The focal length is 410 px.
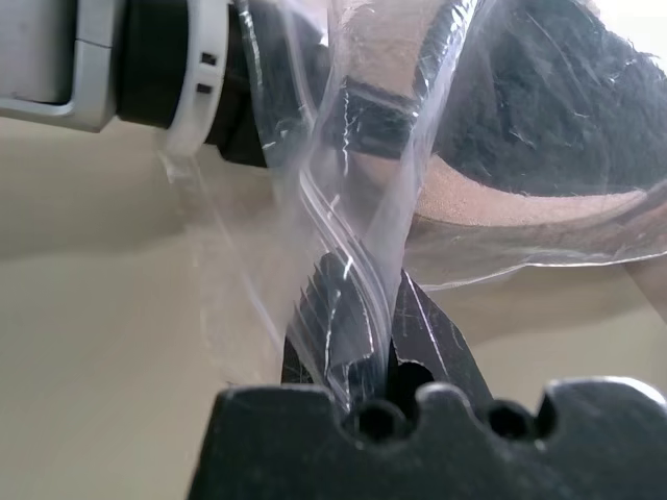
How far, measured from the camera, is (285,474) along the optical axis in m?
0.048

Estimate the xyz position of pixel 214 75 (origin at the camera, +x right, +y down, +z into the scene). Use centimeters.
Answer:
(-3.4, -5.2, 12.1)

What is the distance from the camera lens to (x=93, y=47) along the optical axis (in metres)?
0.106

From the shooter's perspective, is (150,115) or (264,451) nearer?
(264,451)

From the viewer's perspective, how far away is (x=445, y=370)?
0.216 ft

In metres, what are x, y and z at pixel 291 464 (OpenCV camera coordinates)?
(-0.004, 0.026, 0.049)

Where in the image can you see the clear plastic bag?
[344, 224]

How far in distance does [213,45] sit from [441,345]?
0.343ft

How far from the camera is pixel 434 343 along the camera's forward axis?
0.231 feet

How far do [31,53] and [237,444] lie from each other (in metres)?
0.109

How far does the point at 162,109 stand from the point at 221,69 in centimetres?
2.2

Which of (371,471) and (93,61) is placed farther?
(93,61)

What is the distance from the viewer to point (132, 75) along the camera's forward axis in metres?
0.115

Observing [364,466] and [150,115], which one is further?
[150,115]

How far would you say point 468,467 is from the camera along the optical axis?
0.048 m

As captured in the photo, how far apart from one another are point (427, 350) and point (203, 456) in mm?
38

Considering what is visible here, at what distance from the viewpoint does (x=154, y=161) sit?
0.185 metres

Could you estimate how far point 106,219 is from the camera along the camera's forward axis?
16.7 centimetres
